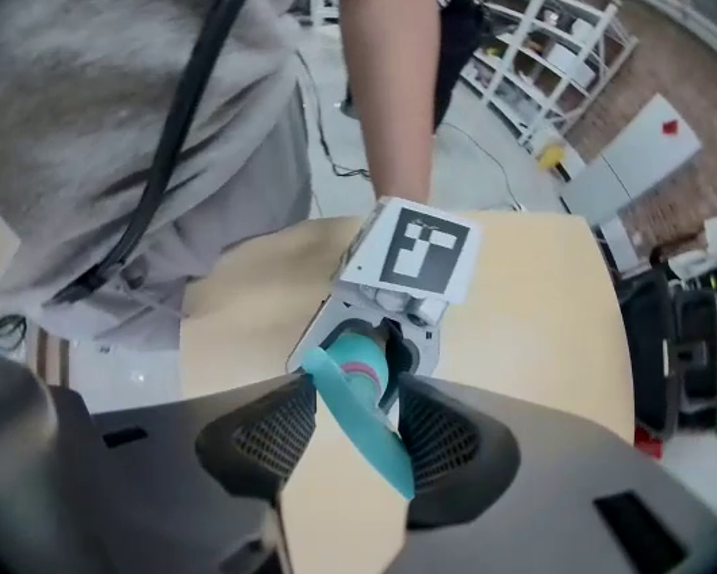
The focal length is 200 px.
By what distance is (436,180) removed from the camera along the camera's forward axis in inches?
60.39

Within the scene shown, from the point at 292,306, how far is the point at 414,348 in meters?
0.213

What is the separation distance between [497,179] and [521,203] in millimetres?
334

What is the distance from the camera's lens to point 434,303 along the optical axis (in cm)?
15.1

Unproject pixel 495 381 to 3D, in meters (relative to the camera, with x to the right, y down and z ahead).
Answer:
(0.231, 0.161, 0.293)

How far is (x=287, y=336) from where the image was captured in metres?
0.316

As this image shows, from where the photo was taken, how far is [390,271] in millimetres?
143

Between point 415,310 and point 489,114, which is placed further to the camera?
point 489,114

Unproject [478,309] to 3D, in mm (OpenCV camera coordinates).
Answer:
(211, 41, 332)

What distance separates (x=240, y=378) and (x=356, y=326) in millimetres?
235

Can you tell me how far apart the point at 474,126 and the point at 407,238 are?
2980 mm

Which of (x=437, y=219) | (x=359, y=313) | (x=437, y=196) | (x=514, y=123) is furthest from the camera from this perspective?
(x=514, y=123)

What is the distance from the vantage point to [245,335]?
0.309m

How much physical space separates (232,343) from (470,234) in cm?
36.0

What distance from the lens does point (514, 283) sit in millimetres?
352

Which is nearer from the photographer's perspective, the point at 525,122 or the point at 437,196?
the point at 437,196

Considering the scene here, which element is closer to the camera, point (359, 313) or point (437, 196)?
point (359, 313)

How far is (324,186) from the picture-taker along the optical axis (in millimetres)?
1466

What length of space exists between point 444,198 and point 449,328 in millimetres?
1495

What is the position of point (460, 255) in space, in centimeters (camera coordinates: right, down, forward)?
(7.3, -2.2, 13.6)

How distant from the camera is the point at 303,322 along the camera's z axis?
1.062 feet

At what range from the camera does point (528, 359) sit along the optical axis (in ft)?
1.005

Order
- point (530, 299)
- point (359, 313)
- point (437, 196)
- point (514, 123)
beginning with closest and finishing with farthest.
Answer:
point (359, 313) < point (530, 299) < point (437, 196) < point (514, 123)
